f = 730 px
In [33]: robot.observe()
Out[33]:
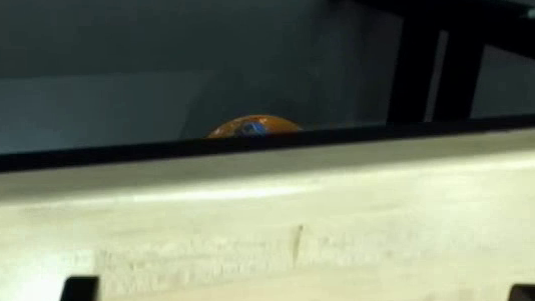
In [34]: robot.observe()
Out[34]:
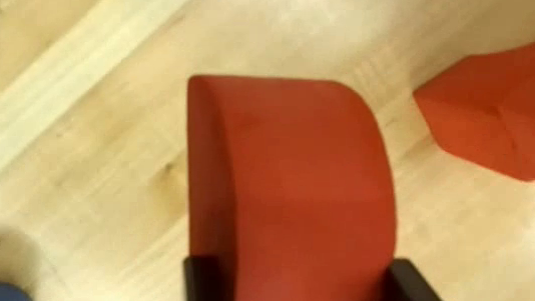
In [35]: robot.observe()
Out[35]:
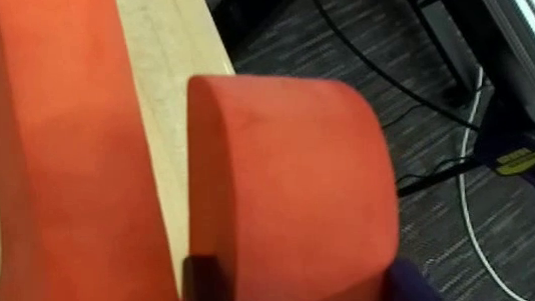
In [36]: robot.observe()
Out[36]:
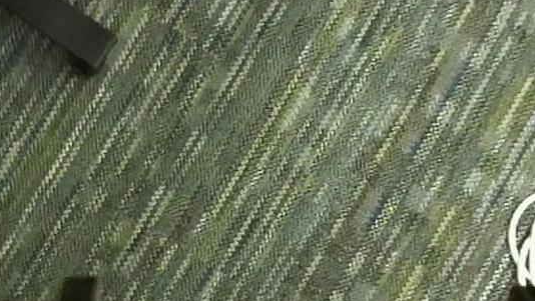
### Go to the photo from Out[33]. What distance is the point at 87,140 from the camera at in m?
1.32 metres.

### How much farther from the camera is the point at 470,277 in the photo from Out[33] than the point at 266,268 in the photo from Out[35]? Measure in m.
0.28 metres.

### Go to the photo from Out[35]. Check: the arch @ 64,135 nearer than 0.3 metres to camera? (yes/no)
Yes.

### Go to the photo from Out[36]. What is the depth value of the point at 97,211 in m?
1.18 metres.

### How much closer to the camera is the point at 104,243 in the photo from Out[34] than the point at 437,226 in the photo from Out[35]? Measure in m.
1.41 metres.

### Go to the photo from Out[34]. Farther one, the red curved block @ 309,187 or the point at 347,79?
The point at 347,79.

